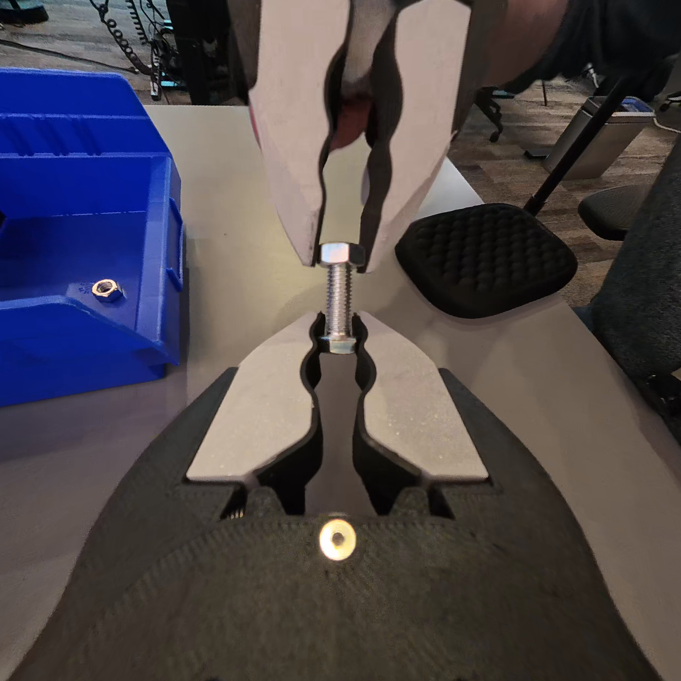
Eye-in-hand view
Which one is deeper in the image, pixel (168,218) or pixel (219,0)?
Pixel (219,0).
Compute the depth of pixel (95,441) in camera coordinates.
0.175 m.
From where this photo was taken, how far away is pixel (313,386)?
0.109 m.
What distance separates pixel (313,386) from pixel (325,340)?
0.018 m.
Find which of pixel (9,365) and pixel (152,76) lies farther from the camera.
Pixel (152,76).
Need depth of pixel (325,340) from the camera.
0.108 m.
